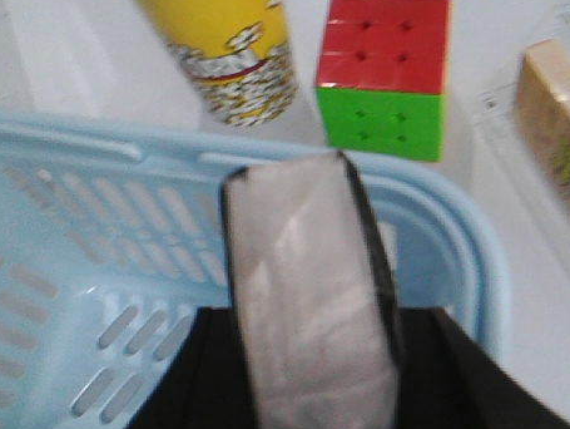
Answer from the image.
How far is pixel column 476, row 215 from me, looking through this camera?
Maybe 25.7 centimetres.
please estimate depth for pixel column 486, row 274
That's 24.6 centimetres.
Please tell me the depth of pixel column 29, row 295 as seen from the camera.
42.1 centimetres.
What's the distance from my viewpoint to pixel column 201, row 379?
It's about 9.6 centimetres away.
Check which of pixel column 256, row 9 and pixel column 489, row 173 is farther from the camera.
That's pixel column 489, row 173.
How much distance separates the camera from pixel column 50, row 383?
Roughly 44.0 centimetres.
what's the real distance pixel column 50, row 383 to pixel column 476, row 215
Around 32.5 centimetres, point to point.
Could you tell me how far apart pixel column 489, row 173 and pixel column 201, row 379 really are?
Just about 41.2 centimetres.
